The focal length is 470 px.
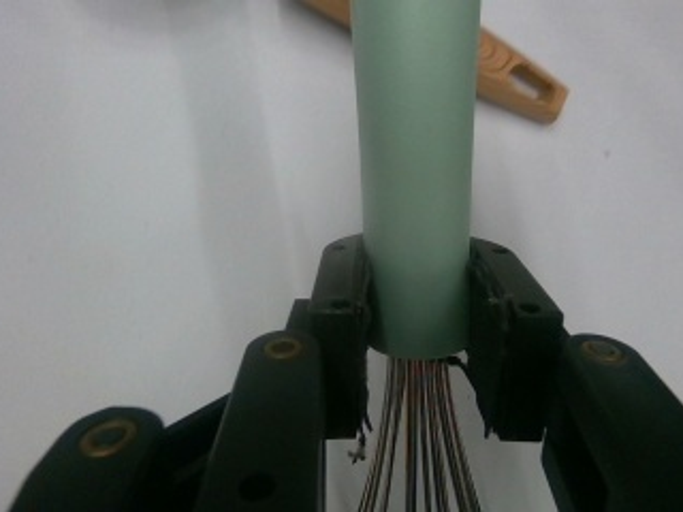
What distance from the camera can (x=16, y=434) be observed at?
14.2 centimetres

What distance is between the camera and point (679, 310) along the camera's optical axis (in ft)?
0.62

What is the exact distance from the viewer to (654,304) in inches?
7.38

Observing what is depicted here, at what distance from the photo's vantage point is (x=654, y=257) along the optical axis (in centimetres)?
19.0

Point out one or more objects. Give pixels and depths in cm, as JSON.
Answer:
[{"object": "green handle", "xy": [415, 137], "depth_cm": 8.3}, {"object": "wooden handle", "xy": [521, 82], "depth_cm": 17.8}]

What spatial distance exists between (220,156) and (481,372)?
11.7cm

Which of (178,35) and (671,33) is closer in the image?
(178,35)

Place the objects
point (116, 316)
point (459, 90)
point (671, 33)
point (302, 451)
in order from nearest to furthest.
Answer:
point (302, 451) < point (459, 90) < point (116, 316) < point (671, 33)

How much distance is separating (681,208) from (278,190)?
6.93 inches

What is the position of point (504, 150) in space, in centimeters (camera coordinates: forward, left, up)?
(18.4, -6.6, 4.3)

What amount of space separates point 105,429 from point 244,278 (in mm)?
100

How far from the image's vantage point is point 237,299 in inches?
6.24

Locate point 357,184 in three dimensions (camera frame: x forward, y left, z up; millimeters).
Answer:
(171, -6, 26)

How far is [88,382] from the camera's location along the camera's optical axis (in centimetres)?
14.8

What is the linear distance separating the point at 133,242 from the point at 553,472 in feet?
0.45

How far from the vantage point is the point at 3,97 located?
15.4 centimetres

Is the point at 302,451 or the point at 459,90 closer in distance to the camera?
the point at 302,451

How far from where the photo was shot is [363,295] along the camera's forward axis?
0.09 metres
